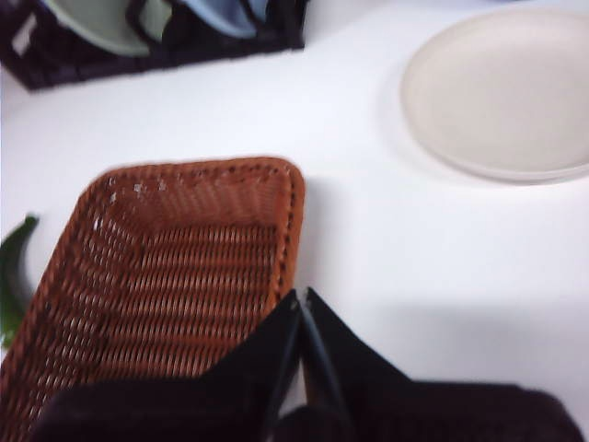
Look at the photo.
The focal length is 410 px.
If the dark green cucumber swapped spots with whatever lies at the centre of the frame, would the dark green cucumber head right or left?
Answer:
right
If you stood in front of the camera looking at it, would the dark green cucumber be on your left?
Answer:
no
